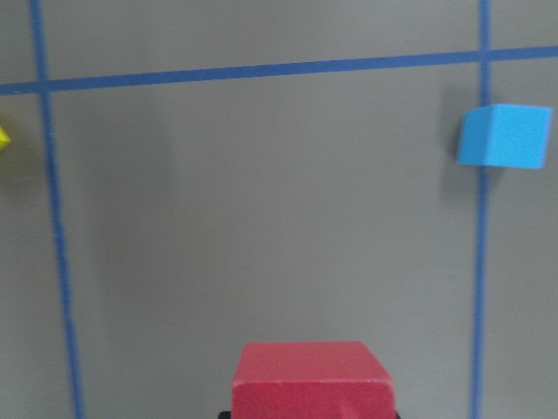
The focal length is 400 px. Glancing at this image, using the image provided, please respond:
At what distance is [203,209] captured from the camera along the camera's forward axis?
38.3 centimetres

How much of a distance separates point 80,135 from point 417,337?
14.82 inches

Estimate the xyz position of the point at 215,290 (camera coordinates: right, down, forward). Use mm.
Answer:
(-61, 77, 394)

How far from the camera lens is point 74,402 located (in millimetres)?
407

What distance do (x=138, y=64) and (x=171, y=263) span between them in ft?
0.609

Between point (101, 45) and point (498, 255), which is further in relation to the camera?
point (498, 255)

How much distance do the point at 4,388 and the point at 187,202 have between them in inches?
10.46

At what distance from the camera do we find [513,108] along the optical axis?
0.326 meters

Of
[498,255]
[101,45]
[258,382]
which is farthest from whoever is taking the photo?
[498,255]

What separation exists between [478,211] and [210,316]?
0.912ft

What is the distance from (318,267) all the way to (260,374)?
10.38 inches

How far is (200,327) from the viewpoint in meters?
0.398

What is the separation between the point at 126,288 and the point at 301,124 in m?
0.229

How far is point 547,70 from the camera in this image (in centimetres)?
37.3

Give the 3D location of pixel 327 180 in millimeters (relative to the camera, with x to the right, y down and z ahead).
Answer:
(46, -29, 382)

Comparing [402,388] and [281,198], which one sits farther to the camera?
[402,388]

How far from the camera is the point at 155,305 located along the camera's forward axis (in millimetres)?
395

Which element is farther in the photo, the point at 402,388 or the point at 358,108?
the point at 402,388

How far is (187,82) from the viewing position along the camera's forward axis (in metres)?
0.368

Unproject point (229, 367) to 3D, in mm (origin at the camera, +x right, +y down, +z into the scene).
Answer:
(-49, 156, 404)

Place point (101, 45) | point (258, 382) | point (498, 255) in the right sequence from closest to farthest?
1. point (258, 382)
2. point (101, 45)
3. point (498, 255)

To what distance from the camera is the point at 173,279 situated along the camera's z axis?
39.2 centimetres

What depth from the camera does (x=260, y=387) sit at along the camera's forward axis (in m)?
0.127
